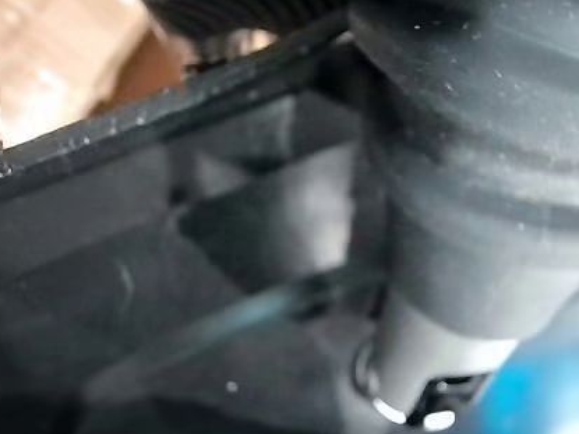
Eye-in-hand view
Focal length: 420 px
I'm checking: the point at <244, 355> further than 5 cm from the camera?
Yes

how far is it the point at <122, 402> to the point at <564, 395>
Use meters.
0.119 m

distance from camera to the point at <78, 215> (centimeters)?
9.9 cm

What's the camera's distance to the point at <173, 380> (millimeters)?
110 mm

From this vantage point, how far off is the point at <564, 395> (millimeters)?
105 mm

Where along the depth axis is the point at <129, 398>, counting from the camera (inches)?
4.4 in

